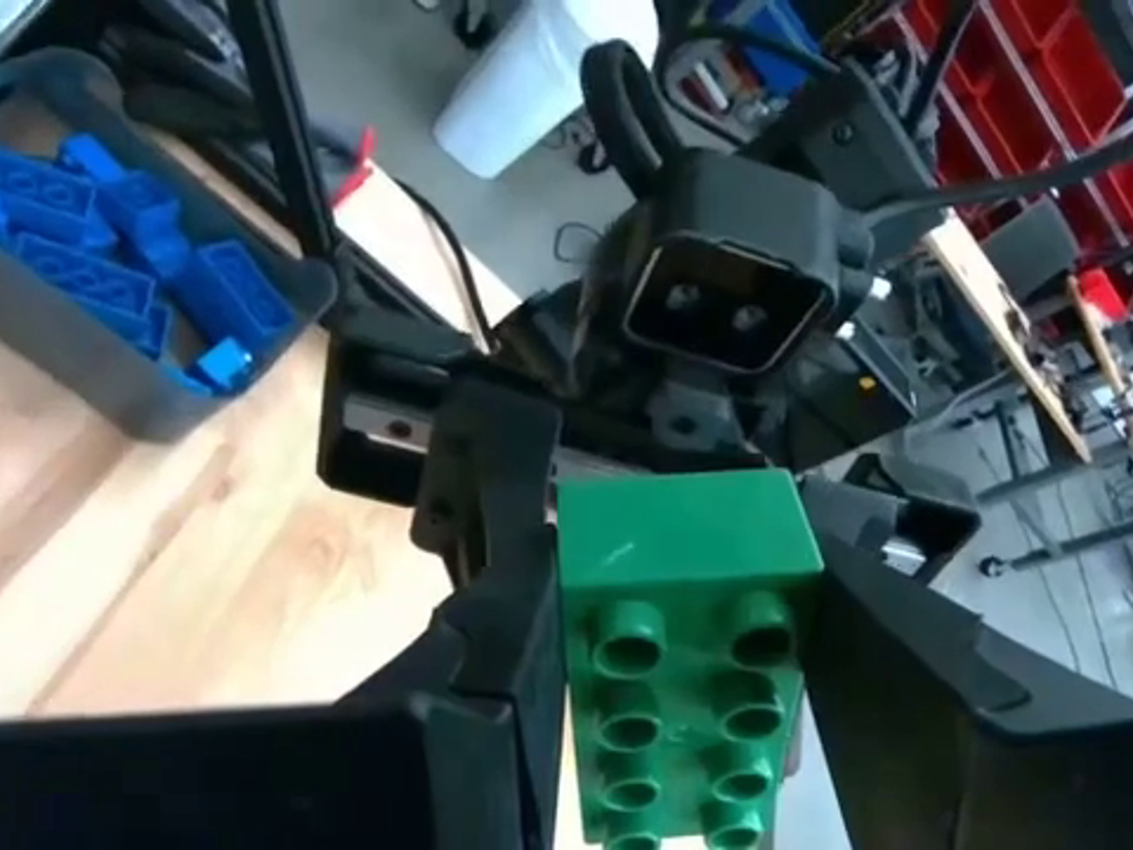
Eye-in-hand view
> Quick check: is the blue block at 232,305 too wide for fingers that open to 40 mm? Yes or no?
yes
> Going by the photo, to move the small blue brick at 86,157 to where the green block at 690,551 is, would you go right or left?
right
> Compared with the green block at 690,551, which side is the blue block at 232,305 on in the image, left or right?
left
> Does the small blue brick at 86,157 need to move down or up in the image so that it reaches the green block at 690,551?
down
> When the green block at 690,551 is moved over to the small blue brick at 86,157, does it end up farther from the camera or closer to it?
farther
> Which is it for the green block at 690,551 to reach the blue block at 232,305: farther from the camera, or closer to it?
farther
